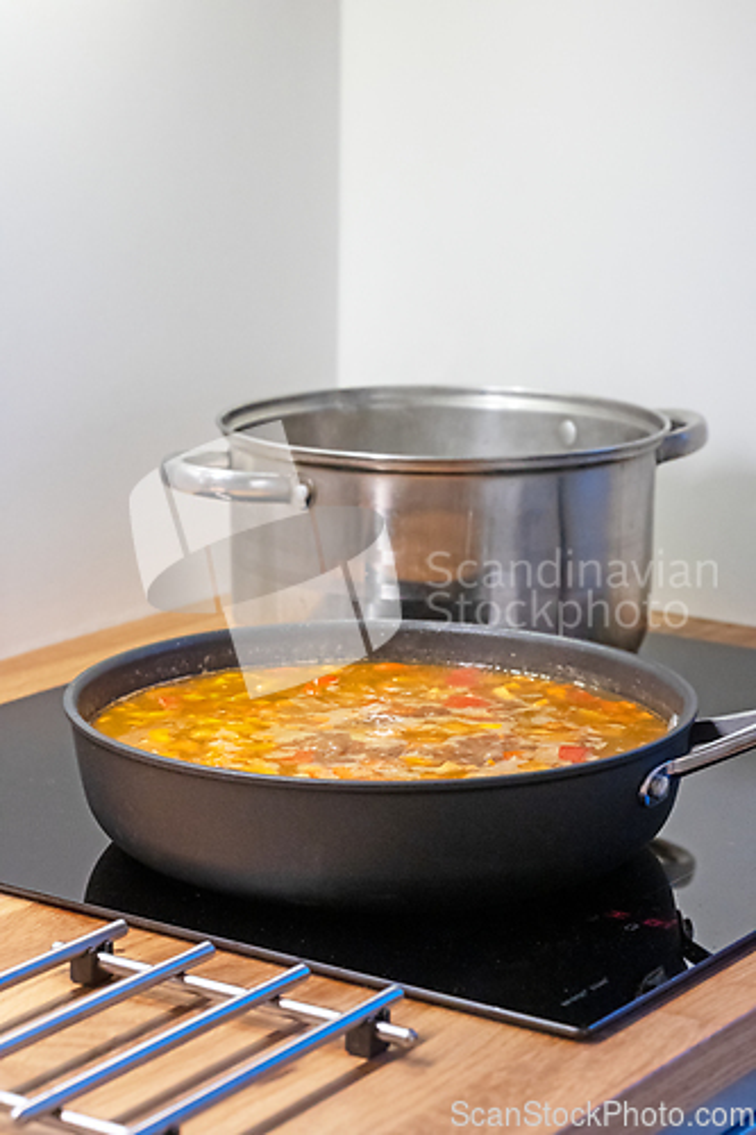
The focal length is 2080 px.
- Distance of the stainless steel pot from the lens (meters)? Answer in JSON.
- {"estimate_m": 1.20}
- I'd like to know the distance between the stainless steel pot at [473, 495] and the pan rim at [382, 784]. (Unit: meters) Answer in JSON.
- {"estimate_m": 0.37}
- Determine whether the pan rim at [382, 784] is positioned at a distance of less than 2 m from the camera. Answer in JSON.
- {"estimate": true}
